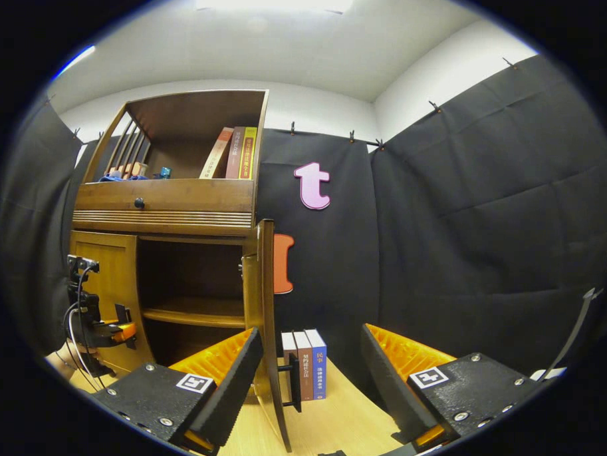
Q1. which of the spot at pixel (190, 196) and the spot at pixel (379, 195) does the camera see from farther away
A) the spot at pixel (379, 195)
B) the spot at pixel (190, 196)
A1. A)

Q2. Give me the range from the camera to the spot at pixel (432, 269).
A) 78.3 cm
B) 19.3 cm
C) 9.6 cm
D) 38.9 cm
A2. A)

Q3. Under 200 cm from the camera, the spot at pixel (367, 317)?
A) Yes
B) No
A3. A)

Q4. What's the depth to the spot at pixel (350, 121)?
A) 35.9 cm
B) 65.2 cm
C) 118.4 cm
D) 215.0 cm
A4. D)

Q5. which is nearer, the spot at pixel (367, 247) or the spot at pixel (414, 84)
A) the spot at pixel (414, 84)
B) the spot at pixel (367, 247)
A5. B)

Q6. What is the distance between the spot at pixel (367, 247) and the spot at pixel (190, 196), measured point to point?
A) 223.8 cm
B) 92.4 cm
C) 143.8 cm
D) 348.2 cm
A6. B)

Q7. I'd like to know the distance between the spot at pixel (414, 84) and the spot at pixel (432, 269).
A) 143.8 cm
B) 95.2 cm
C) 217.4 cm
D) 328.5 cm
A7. C)

